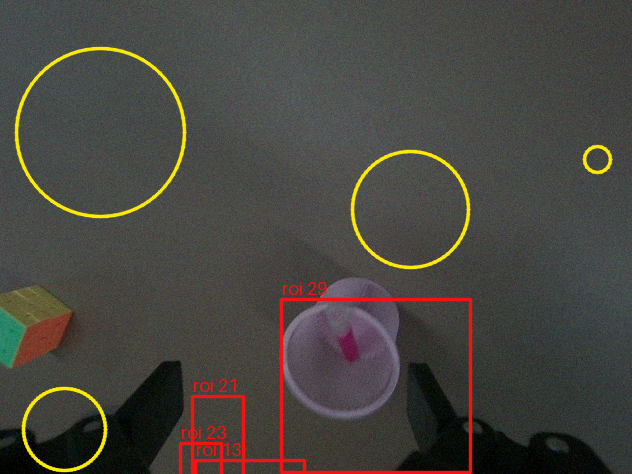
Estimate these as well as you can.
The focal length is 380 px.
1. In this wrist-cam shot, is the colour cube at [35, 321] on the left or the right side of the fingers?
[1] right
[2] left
2
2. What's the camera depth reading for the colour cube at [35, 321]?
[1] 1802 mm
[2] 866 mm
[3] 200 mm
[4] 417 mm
4
